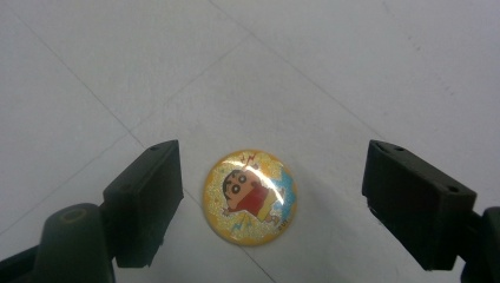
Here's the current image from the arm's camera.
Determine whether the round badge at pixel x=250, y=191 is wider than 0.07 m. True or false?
False
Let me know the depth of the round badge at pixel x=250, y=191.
Around 120 mm
